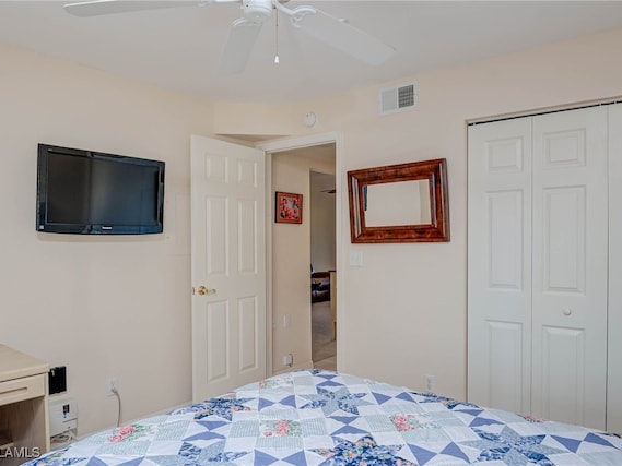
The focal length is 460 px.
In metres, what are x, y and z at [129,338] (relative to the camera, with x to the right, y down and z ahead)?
(-1.23, 0.72, 3.11)

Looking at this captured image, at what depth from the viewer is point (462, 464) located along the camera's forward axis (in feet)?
4.27

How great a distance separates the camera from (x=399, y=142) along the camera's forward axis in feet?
10.5

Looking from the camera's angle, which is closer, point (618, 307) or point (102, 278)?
point (618, 307)

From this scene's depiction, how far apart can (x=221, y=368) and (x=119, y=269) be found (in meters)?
1.07

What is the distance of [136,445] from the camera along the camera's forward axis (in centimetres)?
143

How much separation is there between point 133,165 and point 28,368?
141 centimetres

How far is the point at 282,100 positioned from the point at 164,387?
7.72ft

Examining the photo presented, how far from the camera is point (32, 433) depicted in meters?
2.21

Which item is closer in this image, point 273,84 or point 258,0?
point 258,0

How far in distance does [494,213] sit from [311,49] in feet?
4.89

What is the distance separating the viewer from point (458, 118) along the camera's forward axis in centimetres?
294

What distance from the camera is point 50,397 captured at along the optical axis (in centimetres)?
270

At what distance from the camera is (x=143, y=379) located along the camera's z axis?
320 cm

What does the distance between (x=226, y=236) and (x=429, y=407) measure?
2.19 m

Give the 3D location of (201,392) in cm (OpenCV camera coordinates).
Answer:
(-79, 116, 333)

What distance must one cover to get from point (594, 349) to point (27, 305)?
319cm

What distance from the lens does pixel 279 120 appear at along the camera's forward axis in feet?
12.3

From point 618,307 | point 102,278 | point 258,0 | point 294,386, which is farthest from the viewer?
point 102,278

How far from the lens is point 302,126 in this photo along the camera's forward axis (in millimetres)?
3678

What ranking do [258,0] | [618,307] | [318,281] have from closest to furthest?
[258,0] < [618,307] < [318,281]

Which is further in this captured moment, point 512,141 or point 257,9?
point 512,141

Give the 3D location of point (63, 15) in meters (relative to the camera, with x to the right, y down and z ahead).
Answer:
(-1.21, -1.06, 2.24)
